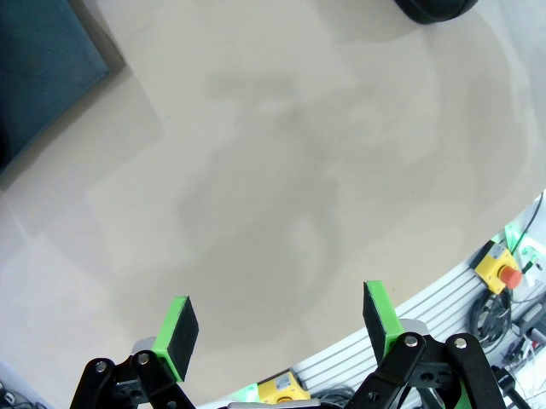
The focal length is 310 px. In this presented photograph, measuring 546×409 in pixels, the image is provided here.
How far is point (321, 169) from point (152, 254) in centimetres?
19.9

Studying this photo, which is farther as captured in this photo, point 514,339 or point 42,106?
point 514,339

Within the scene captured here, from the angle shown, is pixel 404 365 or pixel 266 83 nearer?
pixel 404 365

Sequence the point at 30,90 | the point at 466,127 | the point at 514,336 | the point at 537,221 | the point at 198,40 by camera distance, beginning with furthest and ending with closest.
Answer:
the point at 514,336 → the point at 537,221 → the point at 466,127 → the point at 198,40 → the point at 30,90

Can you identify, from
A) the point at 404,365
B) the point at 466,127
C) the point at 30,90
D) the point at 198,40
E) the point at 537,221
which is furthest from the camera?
the point at 537,221

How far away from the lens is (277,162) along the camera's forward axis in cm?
30.1

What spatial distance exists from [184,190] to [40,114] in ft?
0.523

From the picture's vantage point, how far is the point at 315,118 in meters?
0.293

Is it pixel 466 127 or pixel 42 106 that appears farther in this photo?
pixel 466 127

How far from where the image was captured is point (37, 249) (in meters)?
0.294

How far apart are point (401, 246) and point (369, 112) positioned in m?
0.159

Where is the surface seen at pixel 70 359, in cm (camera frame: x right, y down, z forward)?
(-29.3, 21.6, 33.9)

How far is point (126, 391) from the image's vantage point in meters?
0.088

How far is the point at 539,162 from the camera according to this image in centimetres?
33.9

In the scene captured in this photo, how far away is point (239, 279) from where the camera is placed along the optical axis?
13.01 inches

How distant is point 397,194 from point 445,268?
137 millimetres

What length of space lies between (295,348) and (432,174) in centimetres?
27.0

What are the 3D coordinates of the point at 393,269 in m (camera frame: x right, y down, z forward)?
(0.144, 0.073, 0.351)

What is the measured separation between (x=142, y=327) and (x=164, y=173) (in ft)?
0.630

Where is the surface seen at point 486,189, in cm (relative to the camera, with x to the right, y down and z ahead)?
(27.8, -2.6, 33.9)

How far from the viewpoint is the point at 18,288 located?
0.994 feet

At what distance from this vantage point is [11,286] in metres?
0.301

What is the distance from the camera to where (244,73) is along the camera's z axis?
0.274 meters
